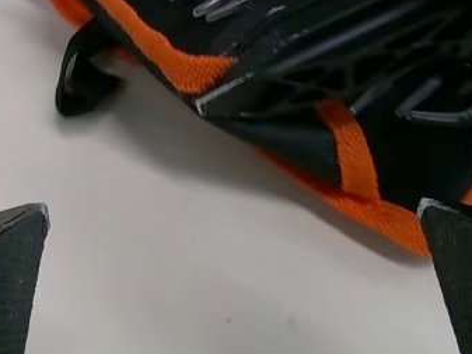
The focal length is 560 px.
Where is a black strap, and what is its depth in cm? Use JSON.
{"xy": [83, 86], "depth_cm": 20.9}
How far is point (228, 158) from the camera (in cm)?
19.4
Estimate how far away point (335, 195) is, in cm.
17.7
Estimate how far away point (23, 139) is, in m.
0.199
